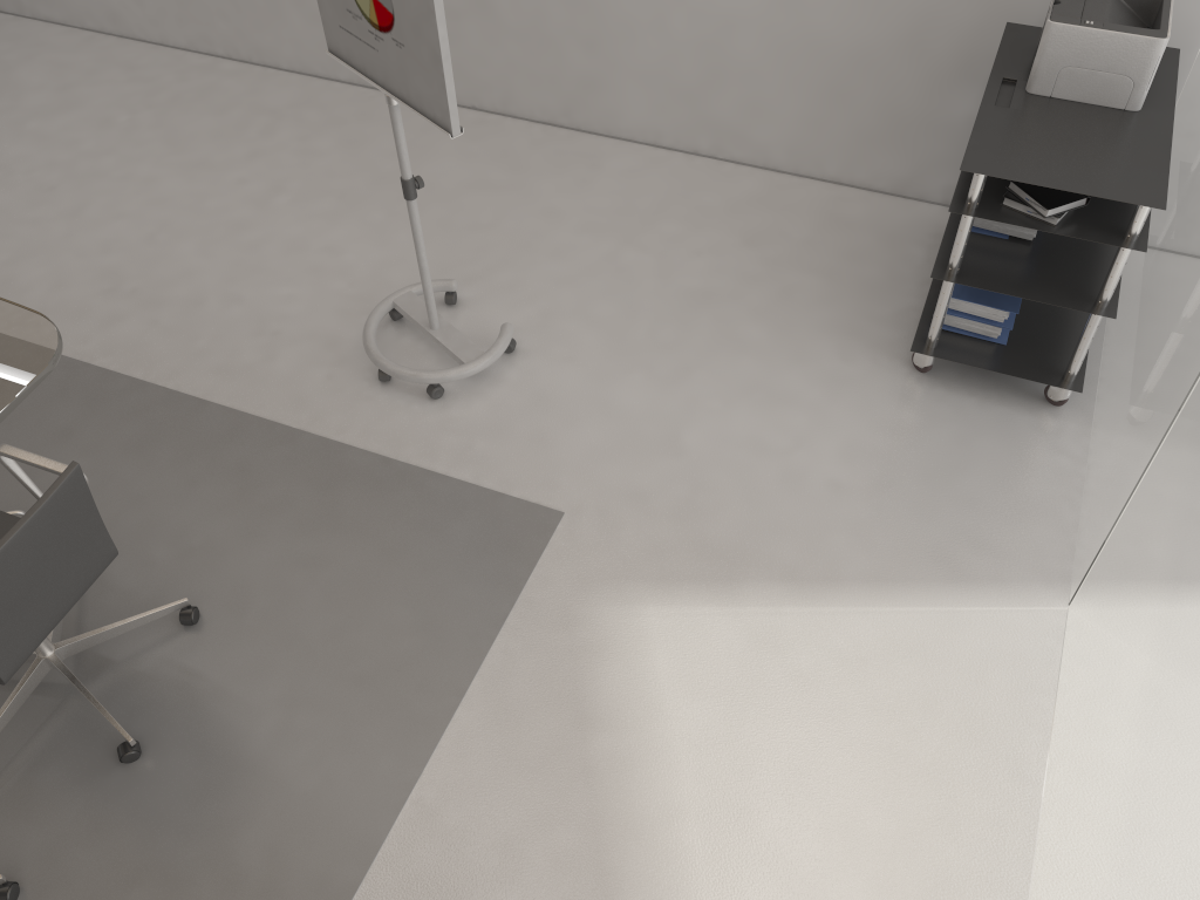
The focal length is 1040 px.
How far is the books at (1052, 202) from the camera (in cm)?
313.5
